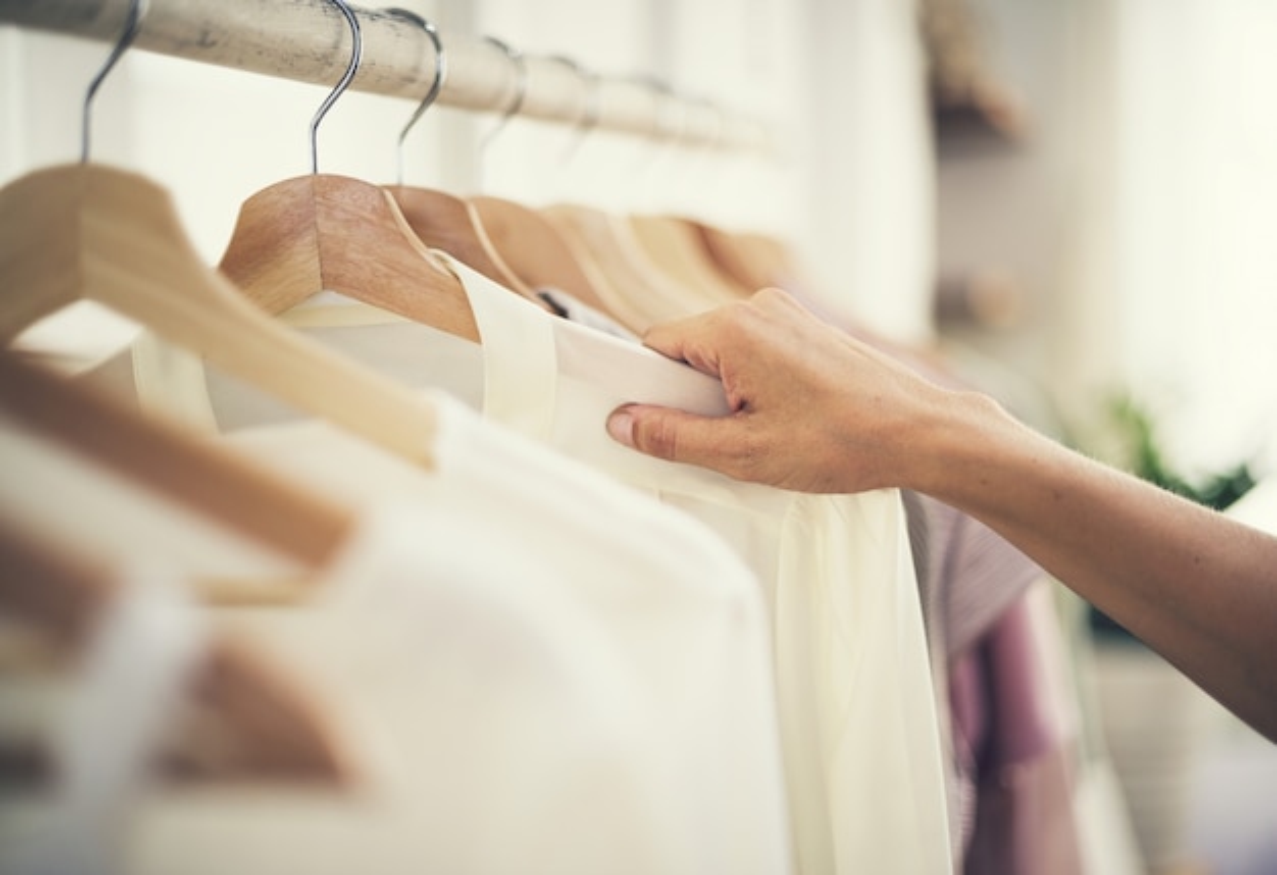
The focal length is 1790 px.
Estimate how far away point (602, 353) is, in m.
1.066
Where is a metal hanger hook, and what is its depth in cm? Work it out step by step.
Pixel: (590, 103)
Endpoints: (576, 62), (576, 151)
Apparent span = 151 - 62 = 89 px
True span ≈ 7.0 cm
Distance = focal length × true span / apparent span = 1790 × 7.0 / 89 = 140.8 cm
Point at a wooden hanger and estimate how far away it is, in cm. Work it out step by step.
Pixel: (445, 207)
Endpoints: (392, 9), (488, 278)
Apparent span = √((488 - 392)² + (278 - 9)²) = 286 px
True span ≈ 18.2 cm
Distance = focal length × true span / apparent span = 1790 × 18.2 / 286 = 113.9 cm
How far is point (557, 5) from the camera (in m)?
1.761
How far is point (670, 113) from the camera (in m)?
1.541
